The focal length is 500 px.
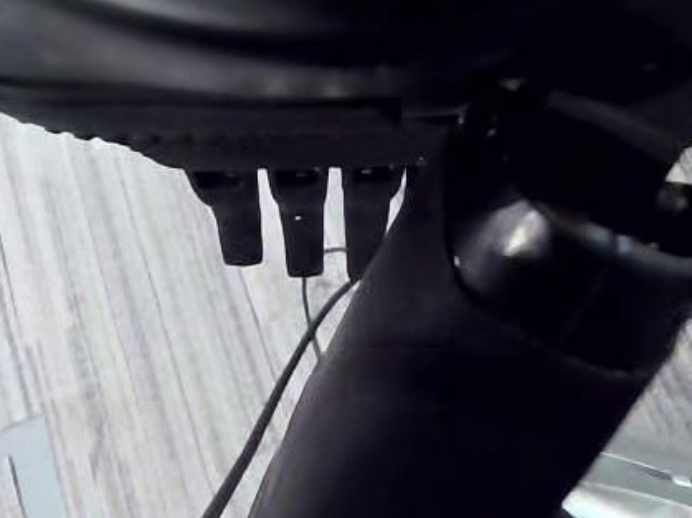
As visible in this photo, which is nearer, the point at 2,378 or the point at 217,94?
the point at 217,94

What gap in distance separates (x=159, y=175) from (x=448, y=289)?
694 mm

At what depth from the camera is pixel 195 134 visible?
2.93 inches

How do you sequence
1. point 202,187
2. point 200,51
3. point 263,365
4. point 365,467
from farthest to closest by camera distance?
point 263,365, point 202,187, point 365,467, point 200,51

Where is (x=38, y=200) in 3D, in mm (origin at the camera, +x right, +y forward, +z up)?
(-435, 730, 84)

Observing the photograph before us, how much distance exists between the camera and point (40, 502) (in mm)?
706

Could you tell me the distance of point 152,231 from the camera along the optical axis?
0.689m

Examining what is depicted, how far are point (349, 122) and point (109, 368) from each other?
718 millimetres

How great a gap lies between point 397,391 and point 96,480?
75.1 cm

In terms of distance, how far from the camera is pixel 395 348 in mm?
74

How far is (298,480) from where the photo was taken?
0.096 metres

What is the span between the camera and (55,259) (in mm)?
718

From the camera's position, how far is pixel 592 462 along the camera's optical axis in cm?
6.7

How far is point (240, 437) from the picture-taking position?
0.650m

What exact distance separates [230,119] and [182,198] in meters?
0.648

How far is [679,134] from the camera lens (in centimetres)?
6.9

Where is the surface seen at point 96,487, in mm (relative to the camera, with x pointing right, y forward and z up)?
(-326, 689, -300)

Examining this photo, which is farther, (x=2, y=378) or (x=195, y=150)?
(x=2, y=378)

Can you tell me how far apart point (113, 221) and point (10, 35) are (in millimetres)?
707

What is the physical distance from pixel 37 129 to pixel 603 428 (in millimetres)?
854

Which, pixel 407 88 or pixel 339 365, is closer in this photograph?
pixel 407 88

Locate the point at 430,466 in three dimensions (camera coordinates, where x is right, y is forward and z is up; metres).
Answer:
(0.012, 0.073, -0.030)

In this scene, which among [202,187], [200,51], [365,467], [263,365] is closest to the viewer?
[200,51]
